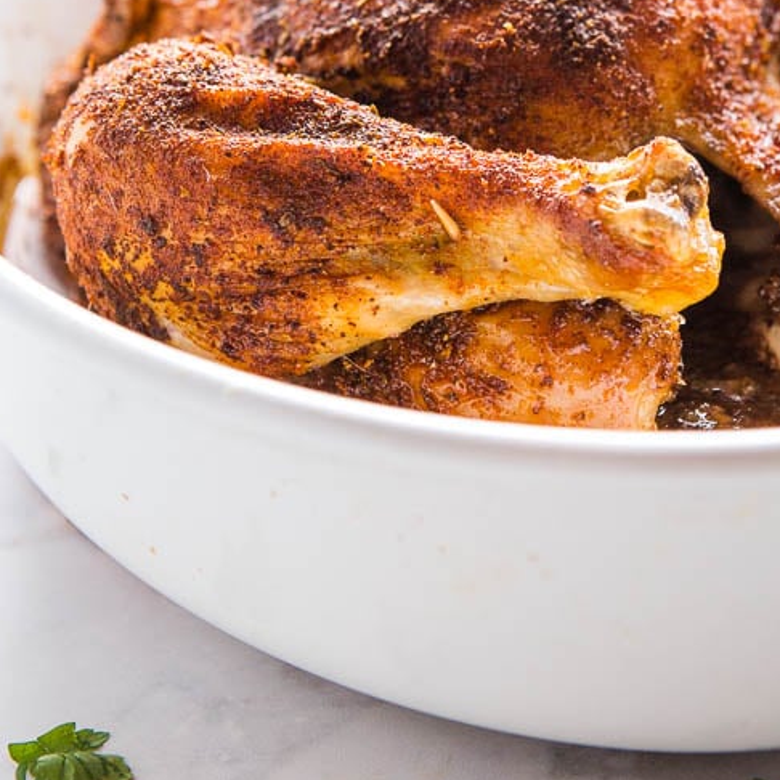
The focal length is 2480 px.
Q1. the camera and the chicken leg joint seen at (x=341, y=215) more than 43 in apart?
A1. No

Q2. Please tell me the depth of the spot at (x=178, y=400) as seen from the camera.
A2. 17.6 in

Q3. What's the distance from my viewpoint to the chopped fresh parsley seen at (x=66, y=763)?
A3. 19.0 in

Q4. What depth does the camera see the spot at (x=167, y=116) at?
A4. 19.7 in

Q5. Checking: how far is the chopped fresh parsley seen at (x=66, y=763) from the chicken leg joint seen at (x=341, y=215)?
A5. 4.7 in

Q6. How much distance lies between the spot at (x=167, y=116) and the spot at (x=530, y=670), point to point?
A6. 5.2 in

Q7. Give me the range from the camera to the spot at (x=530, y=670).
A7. 18.2 in

